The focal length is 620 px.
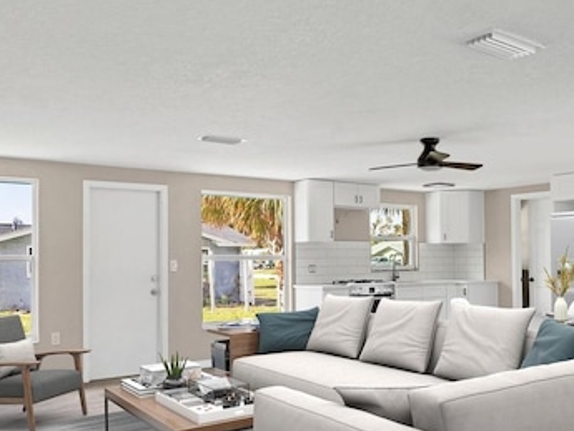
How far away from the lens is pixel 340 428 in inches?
84.7

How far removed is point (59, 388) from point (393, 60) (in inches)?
137

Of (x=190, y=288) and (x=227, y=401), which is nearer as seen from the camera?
(x=227, y=401)

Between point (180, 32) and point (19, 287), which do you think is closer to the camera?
point (180, 32)

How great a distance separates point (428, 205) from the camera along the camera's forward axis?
30.4 ft

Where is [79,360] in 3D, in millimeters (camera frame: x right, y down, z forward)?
(-1686, 1188, 5098)

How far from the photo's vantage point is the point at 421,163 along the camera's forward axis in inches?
202

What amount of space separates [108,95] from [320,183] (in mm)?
4157

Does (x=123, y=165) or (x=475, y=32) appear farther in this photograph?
(x=123, y=165)

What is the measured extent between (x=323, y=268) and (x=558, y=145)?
12.0 ft

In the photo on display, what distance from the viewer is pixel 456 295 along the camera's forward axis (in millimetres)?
8707

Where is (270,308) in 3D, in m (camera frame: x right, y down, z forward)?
(-0.21, 1.21, 7.95)

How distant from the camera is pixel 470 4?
2.51 m

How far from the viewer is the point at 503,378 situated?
2.26 m

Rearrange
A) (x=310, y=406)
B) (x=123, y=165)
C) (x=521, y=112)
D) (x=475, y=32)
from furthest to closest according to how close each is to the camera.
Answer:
(x=123, y=165), (x=521, y=112), (x=475, y=32), (x=310, y=406)

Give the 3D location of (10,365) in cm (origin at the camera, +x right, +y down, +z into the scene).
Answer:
(-198, 108, 453)

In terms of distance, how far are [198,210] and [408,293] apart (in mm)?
3167

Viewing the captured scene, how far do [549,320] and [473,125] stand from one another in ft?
6.05

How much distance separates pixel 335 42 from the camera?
2983 millimetres

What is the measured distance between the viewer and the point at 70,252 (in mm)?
6525

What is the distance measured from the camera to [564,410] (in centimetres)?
231

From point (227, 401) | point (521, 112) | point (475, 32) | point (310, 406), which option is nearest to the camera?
point (310, 406)

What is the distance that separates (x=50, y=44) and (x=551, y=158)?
5013mm
